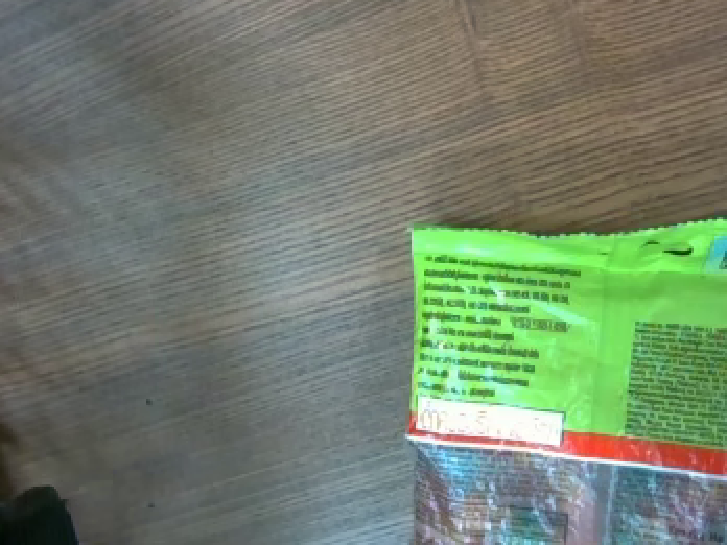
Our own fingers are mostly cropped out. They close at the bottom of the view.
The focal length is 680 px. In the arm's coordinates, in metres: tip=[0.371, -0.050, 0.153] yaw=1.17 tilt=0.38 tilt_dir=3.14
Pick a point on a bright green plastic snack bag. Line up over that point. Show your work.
Bright green plastic snack bag: at (619, 347)
Spot straight below the gripper: (475, 343)
Offset right in the picture: about 0.047 m
Offset up in the picture: about 0.000 m
Picture right, in the arm's axes = (cos(yaw), sin(yaw)) = (cos(1.17), sin(1.17)) = (0.390, 0.921)
Picture up, in the arm's axes = (-sin(yaw), cos(yaw)) = (-0.921, 0.390)
Move = offset right * picture right + offset up * picture up = 0.047 * (0.390, 0.921) + 0.000 * (-0.921, 0.390) = (0.018, 0.043) m
Target = tip + move = (0.371, -0.050) + (0.018, 0.043) = (0.389, -0.007) m
Distance to move = sqrt(0.018^2 + 0.043^2) = 0.047 m
Already lined up (within 0.02 m)? 0.047 >= 0.02, so no
